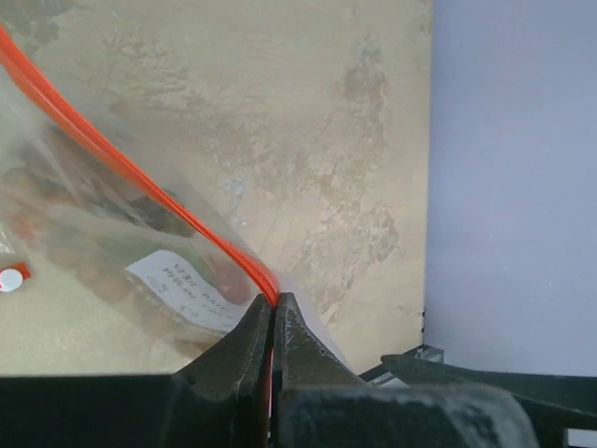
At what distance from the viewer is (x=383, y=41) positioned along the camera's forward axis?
0.548 meters

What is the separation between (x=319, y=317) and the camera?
1.741 ft

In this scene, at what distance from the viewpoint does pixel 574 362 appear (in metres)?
0.544

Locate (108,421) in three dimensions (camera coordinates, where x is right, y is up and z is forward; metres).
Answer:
(-0.015, -0.015, 0.031)

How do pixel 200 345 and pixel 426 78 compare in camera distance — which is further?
pixel 426 78

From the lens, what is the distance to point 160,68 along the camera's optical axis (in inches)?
14.50

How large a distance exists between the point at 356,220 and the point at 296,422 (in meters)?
0.528

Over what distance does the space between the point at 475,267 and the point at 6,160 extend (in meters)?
0.618

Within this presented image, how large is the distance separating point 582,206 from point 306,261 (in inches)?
14.45

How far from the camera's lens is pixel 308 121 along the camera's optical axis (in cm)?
48.1

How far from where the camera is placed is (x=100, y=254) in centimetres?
34.8

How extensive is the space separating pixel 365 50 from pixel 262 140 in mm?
203

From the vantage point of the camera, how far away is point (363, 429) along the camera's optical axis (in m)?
0.030

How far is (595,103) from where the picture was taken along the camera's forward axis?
19.80 inches

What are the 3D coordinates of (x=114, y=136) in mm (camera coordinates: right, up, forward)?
(-160, 76, 351)

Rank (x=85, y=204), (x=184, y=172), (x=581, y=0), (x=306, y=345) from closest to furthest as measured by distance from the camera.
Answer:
(x=306, y=345)
(x=85, y=204)
(x=184, y=172)
(x=581, y=0)

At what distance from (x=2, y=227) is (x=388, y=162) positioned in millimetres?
457

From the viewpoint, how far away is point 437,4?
653 mm

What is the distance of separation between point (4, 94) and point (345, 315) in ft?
1.462

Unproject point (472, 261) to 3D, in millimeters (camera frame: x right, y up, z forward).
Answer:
(278, -60, 646)

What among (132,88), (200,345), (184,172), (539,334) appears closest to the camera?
(132,88)

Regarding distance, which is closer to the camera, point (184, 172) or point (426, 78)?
point (184, 172)

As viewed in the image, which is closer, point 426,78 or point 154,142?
point 154,142
